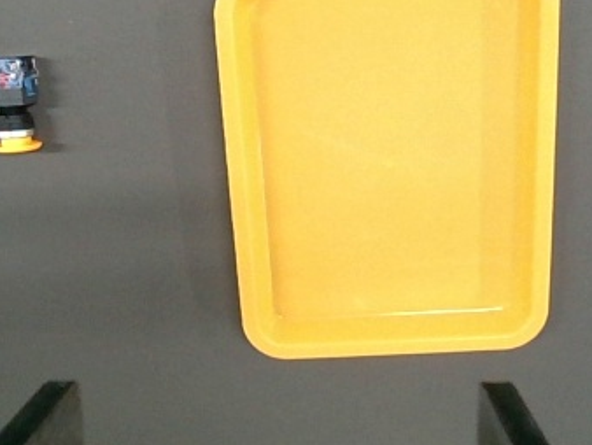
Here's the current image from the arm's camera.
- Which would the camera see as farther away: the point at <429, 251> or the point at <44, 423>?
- the point at <429, 251>
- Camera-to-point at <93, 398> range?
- 66.9 cm
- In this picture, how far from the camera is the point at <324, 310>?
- 62.5 cm
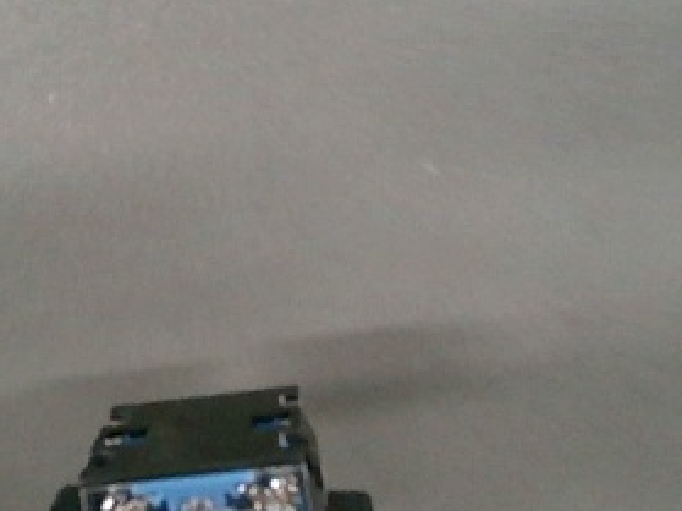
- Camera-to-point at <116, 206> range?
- 19.2 cm
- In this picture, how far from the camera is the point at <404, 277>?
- 20.1 cm
